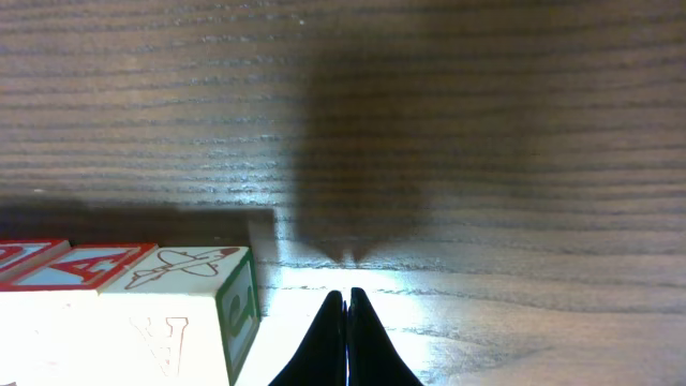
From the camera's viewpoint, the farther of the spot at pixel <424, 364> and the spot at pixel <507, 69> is the spot at pixel <424, 364>.
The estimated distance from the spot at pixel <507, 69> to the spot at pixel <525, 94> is 0.009 meters.
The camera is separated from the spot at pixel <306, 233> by 0.109 meters.
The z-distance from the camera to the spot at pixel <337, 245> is 0.109 meters.
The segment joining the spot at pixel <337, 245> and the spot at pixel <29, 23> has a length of 0.109 meters.
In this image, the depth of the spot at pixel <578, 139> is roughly 0.097 meters.
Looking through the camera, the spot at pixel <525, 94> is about 0.095 meters away.
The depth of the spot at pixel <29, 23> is 0.098 meters.
